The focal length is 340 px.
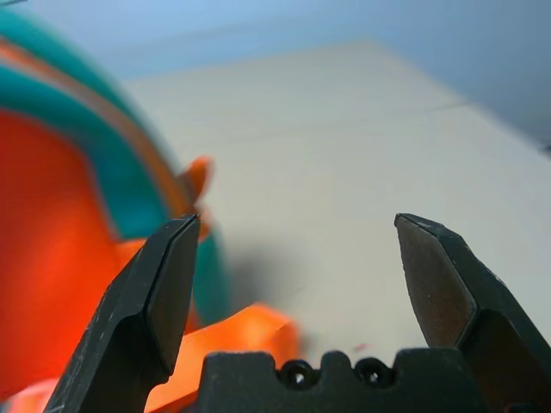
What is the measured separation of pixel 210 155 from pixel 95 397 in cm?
47.2

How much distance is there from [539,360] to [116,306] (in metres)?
0.09

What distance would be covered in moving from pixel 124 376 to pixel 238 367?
31 millimetres

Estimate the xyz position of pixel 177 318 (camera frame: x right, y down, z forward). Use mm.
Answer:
(-27, 33, 100)

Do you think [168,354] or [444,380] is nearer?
[444,380]

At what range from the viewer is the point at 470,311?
0.08 metres

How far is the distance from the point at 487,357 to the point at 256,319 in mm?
135

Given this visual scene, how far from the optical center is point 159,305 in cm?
8.6

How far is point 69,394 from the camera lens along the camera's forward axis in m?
0.06

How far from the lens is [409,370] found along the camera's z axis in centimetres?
6.0

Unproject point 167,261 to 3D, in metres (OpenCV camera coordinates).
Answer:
(-0.029, 0.015, 0.096)

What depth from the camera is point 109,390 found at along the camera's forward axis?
0.07m

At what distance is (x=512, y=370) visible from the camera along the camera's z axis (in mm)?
71

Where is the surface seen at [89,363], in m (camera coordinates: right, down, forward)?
(-0.036, 0.031, 0.066)

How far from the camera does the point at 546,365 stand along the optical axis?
64 millimetres

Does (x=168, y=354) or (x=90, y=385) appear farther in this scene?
(x=168, y=354)

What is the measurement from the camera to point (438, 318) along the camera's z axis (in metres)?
0.10

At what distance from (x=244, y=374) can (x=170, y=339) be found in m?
0.04

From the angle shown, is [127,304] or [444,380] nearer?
[444,380]

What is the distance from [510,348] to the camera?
2.84 inches
